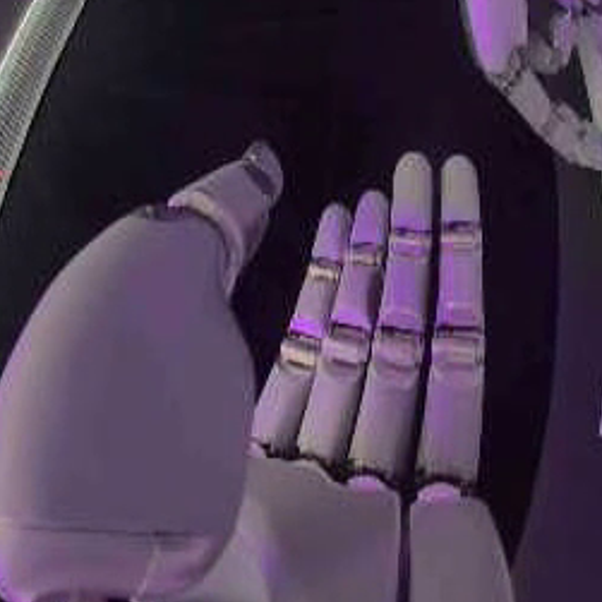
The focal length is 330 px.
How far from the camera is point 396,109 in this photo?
679 millimetres

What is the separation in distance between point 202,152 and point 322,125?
1.012 feet

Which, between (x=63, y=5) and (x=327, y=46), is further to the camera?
(x=63, y=5)

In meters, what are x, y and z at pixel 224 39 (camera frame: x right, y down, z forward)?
(-0.205, -0.628, 0.824)

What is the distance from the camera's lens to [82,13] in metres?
1.081

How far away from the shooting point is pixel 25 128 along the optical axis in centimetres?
98.0

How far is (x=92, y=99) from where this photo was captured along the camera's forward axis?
3.004ft

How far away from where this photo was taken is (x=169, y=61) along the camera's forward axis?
858mm

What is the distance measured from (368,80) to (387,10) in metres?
0.213

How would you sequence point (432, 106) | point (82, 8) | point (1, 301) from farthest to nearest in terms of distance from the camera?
point (82, 8), point (1, 301), point (432, 106)

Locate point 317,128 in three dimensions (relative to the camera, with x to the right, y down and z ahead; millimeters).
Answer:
(48, -319, 716)

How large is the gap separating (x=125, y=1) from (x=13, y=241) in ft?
3.115

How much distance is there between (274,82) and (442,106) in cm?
41.5

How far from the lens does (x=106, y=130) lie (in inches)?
33.97

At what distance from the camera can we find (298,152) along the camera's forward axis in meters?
0.715

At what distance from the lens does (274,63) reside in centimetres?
77.3

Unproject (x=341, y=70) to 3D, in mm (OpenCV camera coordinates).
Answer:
(119, -451, 730)

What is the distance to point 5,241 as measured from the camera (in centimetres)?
89.1

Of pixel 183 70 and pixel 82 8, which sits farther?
pixel 82 8

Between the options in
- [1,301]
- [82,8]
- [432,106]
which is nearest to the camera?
[432,106]

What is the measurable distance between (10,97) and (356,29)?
1.406 metres

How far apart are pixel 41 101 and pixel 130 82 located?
1.956 feet

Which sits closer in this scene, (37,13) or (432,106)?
(432,106)
